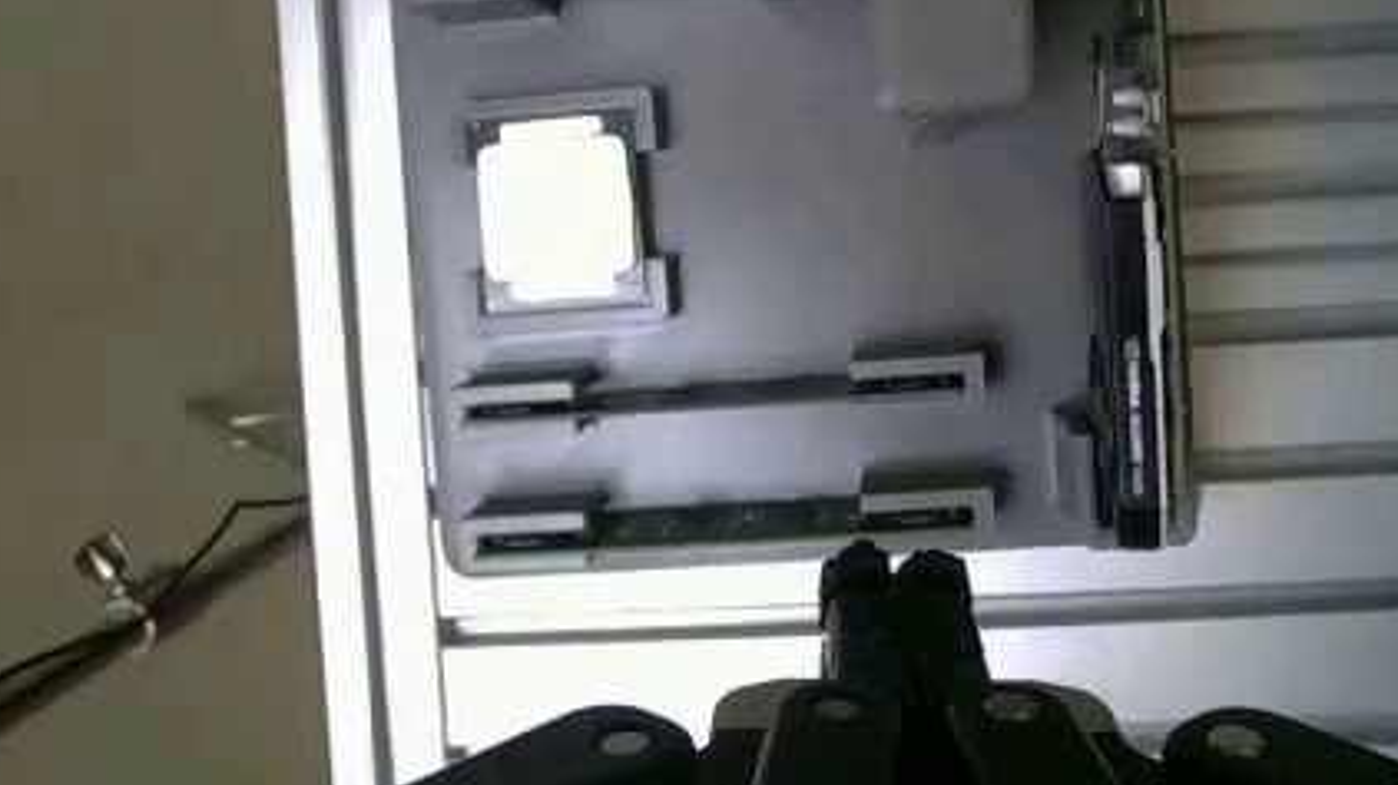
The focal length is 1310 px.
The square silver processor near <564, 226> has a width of 4 cm.
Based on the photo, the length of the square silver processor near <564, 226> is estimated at 6 cm.
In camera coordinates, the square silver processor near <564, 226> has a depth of 35 cm.
